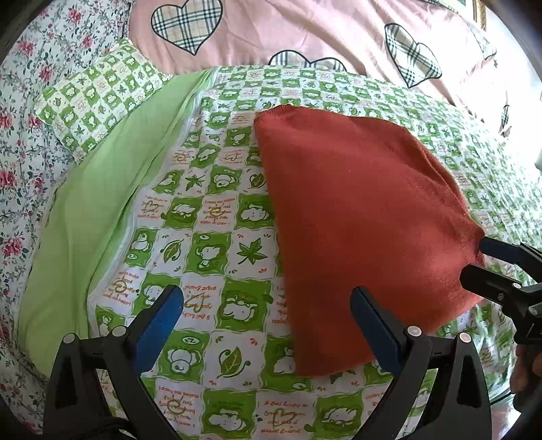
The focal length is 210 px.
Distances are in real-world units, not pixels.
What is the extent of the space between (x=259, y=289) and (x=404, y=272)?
0.13 m

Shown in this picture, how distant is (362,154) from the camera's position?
9.12 inches

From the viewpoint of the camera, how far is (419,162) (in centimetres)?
21.7

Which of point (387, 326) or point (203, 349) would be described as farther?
point (203, 349)

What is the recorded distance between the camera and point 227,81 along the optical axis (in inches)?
15.59

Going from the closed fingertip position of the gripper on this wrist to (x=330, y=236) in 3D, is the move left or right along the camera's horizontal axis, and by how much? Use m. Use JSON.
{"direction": "right", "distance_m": 0.055}

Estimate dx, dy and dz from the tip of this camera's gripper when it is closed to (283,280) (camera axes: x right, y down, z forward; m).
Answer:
(0.014, 0.011, 0.045)

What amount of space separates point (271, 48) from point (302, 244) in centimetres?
50.9

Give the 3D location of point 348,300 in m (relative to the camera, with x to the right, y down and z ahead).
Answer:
(0.061, 0.054, 0.142)

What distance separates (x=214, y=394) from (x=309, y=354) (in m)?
0.08

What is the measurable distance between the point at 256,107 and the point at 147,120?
0.24 meters

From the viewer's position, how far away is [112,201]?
251 mm

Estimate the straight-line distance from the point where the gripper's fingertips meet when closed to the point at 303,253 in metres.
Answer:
0.05

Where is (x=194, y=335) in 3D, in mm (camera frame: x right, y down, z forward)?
(-59, 87, 146)

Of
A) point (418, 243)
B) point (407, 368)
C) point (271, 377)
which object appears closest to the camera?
point (407, 368)

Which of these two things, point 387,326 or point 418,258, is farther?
point 418,258

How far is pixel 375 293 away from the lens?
0.14 metres

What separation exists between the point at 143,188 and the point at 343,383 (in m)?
0.30

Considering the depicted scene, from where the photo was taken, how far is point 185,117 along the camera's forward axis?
33.1cm

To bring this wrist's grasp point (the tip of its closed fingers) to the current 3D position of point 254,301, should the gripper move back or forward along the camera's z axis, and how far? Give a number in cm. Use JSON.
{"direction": "forward", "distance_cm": 3.4}

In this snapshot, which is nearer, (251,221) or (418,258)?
(418,258)

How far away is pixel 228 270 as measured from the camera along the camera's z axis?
7.18 inches

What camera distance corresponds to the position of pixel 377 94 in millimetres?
369

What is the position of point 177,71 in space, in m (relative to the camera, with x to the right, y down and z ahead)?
(-0.258, -0.453, 0.441)

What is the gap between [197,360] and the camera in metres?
0.13

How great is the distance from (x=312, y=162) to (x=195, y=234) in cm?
15.0

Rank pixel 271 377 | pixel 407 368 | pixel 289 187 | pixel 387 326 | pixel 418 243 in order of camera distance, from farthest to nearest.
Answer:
pixel 289 187, pixel 418 243, pixel 271 377, pixel 387 326, pixel 407 368
